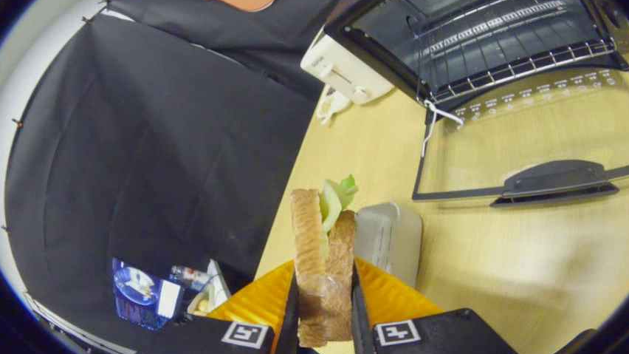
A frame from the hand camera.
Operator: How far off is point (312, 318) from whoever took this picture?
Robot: 0.100 m
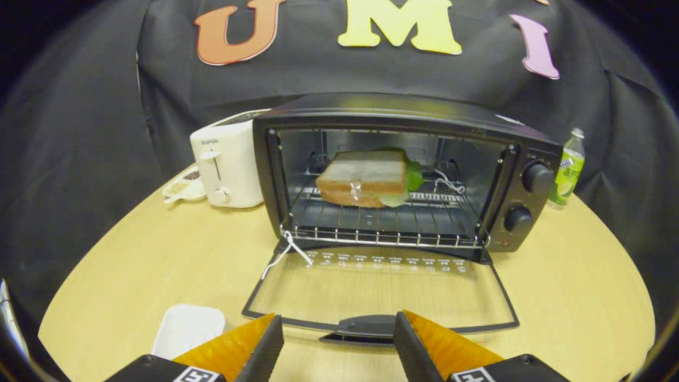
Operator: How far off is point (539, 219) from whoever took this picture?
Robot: 0.363 m
